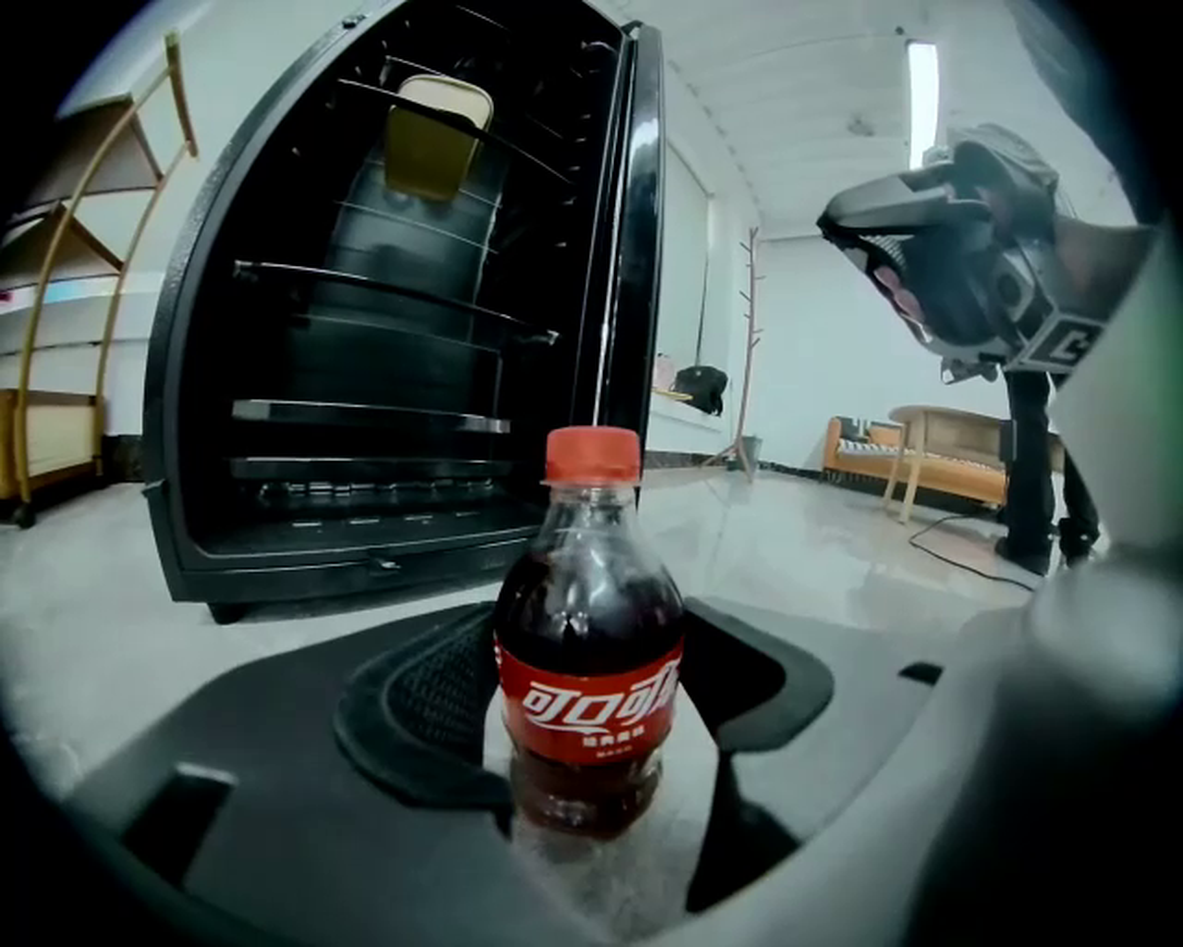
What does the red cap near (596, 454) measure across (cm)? 2.2 cm.
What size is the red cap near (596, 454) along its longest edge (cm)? 3.6 cm.
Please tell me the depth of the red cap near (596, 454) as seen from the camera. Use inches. 4.1 in.
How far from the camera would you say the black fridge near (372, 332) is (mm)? 277 mm.
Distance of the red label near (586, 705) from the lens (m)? 0.082 m.
